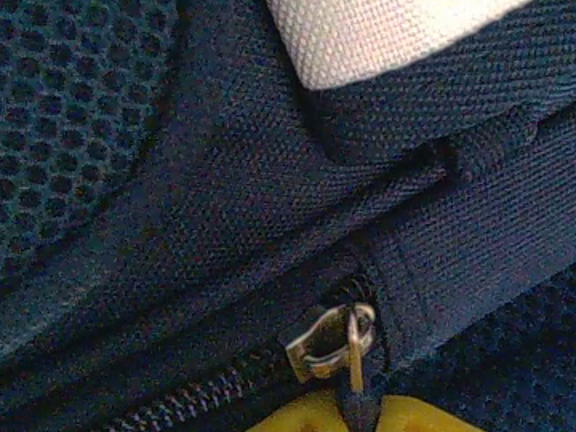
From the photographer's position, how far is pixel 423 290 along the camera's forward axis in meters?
0.095

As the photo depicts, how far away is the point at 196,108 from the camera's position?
77 mm

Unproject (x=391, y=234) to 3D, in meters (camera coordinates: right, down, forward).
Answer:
(0.015, 0.003, 0.089)

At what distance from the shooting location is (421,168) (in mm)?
88

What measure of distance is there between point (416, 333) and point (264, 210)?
0.033 m

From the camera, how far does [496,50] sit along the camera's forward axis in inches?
3.04

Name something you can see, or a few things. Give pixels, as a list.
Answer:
- metal zipper slider [328,344]

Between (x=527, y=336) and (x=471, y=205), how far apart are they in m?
0.034

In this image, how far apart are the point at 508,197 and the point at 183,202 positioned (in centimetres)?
4.8

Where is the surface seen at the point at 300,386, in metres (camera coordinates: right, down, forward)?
(0.002, 0.027, 0.101)

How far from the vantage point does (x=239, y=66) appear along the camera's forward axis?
3.07 inches

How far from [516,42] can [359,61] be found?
0.83 inches

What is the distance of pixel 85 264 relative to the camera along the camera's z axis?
0.079 meters

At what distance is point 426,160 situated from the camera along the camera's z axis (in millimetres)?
88

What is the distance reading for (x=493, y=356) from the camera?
10.9cm
